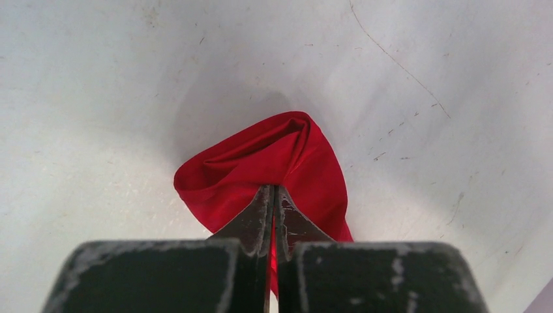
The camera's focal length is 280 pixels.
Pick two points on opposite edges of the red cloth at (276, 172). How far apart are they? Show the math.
True size ≈ 9.3 cm
Endpoints: (181, 167), (343, 177)
Size in pixels = √((343 - 181)² + (177 - 167)²) = 162 px
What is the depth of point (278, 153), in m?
0.144
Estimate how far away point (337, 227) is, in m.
0.187
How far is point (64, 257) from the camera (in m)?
0.143
